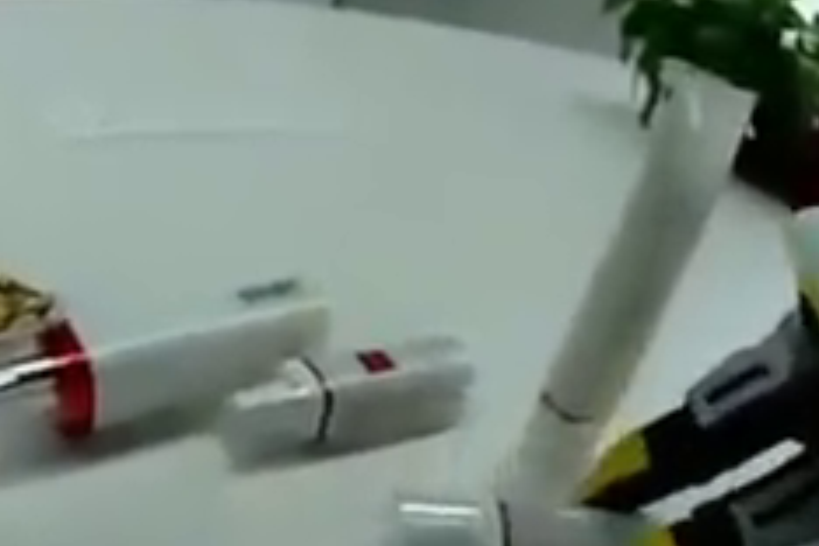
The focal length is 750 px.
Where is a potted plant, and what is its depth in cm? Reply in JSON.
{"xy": [743, 26], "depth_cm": 82.4}
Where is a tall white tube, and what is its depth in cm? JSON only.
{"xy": [698, 131], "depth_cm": 24.5}
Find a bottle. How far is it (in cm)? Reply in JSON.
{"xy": [330, 404], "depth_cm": 30.7}
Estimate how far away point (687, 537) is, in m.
0.242
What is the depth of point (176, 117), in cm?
59.2
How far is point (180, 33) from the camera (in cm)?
83.0
